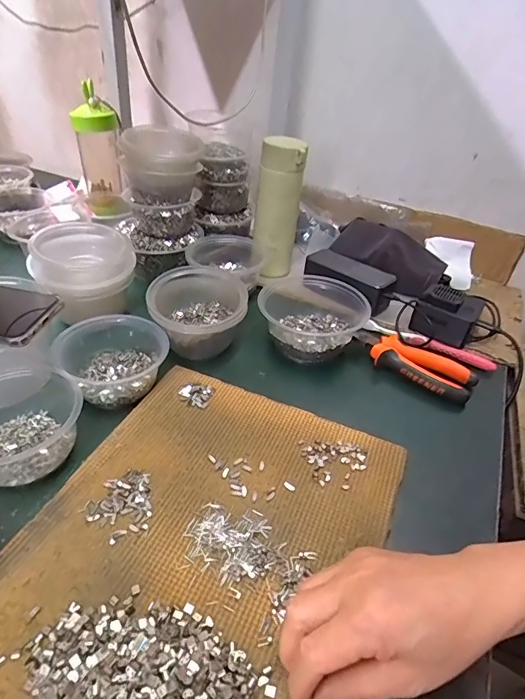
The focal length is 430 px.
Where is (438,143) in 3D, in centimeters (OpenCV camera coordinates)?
(25.2, -29.6, 62.4)

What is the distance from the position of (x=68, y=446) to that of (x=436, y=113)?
1.934 feet

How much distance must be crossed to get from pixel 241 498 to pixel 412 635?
0.571 ft

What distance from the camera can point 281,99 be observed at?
64.4cm

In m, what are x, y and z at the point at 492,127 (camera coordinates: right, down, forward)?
(0.298, -0.288, 0.562)

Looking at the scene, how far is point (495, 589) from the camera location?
0.25 meters

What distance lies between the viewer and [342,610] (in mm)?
246

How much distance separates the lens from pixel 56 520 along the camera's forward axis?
349 millimetres

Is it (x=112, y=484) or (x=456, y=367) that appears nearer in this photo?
(x=112, y=484)

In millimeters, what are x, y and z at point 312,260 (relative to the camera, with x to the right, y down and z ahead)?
(73, -131, 640)

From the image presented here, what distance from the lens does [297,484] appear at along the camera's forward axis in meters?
0.39

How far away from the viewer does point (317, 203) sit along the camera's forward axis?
79.8 cm

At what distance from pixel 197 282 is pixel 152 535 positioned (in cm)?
31.6

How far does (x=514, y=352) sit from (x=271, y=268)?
0.35m

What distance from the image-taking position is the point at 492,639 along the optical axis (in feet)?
0.80

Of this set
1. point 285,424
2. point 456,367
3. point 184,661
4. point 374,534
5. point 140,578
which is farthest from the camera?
point 456,367

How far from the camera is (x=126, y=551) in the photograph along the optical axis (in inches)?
13.16

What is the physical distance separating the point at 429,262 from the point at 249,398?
1.198 ft

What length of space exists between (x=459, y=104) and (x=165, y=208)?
1.280 feet

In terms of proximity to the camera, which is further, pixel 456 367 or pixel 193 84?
pixel 193 84

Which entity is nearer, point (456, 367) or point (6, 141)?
point (456, 367)

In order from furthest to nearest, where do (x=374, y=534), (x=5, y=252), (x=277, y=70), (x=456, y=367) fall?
(x=5, y=252)
(x=277, y=70)
(x=456, y=367)
(x=374, y=534)

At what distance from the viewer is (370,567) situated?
0.873 feet
